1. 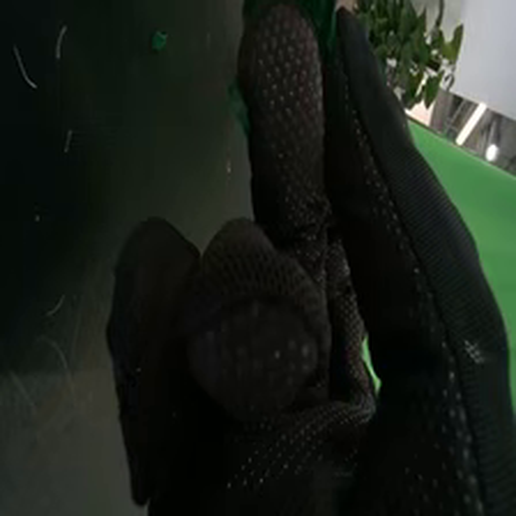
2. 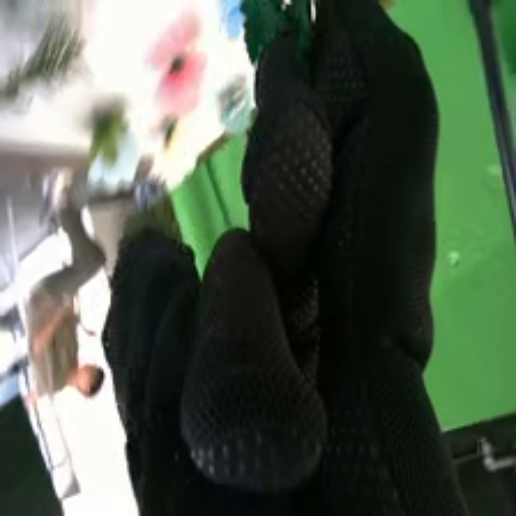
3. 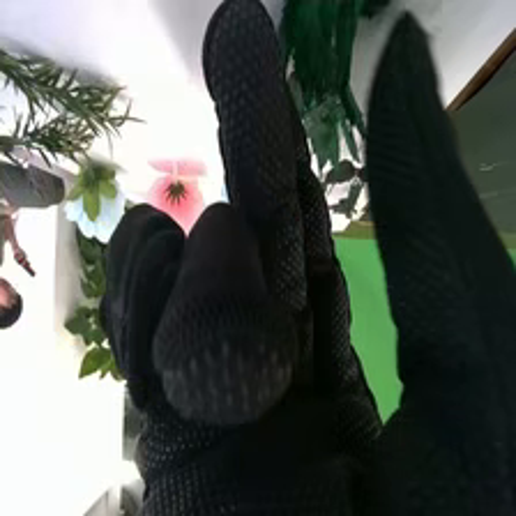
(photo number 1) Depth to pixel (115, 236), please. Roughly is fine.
0.11 m
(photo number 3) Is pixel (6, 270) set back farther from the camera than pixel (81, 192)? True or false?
True
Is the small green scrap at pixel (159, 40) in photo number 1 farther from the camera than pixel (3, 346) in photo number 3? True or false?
False
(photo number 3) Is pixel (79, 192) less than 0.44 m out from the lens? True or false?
True
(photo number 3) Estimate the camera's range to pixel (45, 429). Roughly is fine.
2.41 m
